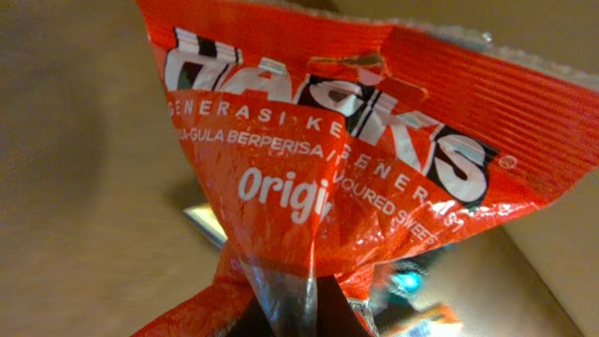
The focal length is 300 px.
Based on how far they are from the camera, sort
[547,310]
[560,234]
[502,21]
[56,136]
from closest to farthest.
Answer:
[56,136] → [502,21] → [560,234] → [547,310]

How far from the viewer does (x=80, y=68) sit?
10.22 inches

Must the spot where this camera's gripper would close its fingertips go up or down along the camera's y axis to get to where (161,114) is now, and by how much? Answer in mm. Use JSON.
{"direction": "up", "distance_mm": 83}

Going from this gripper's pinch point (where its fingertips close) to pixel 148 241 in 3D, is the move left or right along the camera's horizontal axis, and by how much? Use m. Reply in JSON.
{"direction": "left", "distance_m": 0.124}

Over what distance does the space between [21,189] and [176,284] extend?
139 millimetres

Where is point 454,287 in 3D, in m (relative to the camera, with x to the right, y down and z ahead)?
(0.183, 0.140, 0.349)

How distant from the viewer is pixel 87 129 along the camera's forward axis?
0.831ft

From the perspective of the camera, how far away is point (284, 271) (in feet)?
0.216

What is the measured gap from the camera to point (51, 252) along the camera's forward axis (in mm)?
231

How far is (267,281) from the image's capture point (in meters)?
0.066

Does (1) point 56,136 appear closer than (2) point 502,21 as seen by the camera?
Yes

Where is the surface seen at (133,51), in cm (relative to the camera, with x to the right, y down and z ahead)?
(-15.0, -10.6, 27.7)

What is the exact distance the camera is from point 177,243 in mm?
261

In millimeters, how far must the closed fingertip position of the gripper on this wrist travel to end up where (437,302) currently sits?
312

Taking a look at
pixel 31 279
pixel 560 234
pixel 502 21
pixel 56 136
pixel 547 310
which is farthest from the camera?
pixel 547 310

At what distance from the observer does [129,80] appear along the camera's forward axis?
271 mm

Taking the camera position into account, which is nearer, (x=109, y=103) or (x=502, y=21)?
(x=109, y=103)

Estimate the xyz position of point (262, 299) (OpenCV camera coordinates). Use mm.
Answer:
(-8, 29, 67)

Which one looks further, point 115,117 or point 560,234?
point 560,234

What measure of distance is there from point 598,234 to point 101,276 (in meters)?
0.483

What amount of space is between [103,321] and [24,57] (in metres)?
0.223

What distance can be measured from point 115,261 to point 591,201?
0.454m

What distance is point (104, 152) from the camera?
0.835ft

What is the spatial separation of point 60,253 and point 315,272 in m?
0.249

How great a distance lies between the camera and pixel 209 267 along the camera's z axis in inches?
10.46

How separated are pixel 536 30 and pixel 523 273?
0.973 ft

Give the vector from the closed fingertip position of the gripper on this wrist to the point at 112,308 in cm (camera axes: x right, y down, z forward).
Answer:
(-14.5, 7.6, 14.2)
